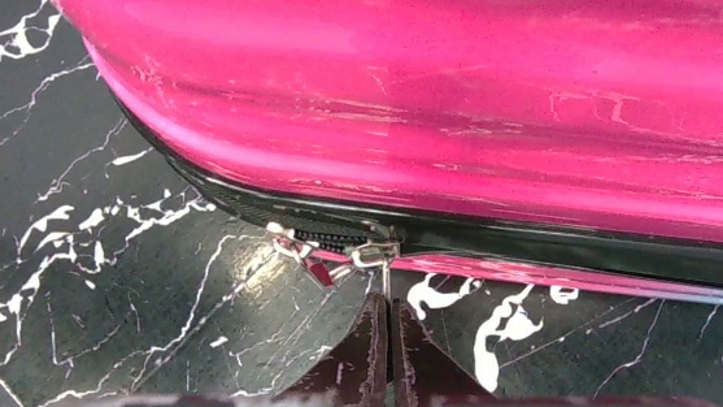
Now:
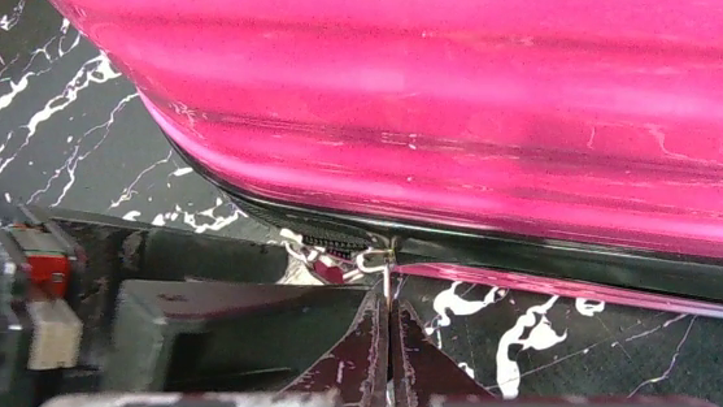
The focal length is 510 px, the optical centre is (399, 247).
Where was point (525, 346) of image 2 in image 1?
[502, 337]
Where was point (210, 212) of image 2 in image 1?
[158, 205]
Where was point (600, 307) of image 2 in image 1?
[574, 295]
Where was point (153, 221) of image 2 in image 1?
[90, 216]
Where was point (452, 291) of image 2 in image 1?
[426, 284]
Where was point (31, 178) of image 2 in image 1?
out of view
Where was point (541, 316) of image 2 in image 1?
[517, 306]
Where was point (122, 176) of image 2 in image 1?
[50, 165]
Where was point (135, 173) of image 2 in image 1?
[66, 162]
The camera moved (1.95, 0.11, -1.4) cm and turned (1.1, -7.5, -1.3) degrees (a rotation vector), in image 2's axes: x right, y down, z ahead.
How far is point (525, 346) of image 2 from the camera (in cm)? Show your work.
Match in image 1: (502, 337)
Lens distortion: small
With the camera's turn undone = (502, 337) rotated by (-1.1, 7.5, 1.3) degrees = (572, 354)
Shift in x = 572 - 525 = 47 px
Pixels from centre = 572 - 399 = 173 px
Depth = (focal length * move right - pixels from centre * move ahead) / shift = (510 * 1.95 - 173 * (-1.4)) / 47 = (994.5 - (-242.2)) / 47 = 1236.7 / 47 = 26.3 cm
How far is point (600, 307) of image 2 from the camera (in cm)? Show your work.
Match in image 1: (574, 295)
Lens distortion: small
With the camera's turn undone = (574, 295) rotated by (-1.1, 7.5, 1.3) degrees = (652, 313)
Shift in x = 652 - 600 = 52 px
Pixels from centre = 652 - 399 = 253 px
Depth = (focal length * move right - pixels from centre * move ahead) / shift = (510 * 1.95 - 253 * (-1.4)) / 52 = (994.5 - (-354.2)) / 52 = 1348.7 / 52 = 25.9 cm
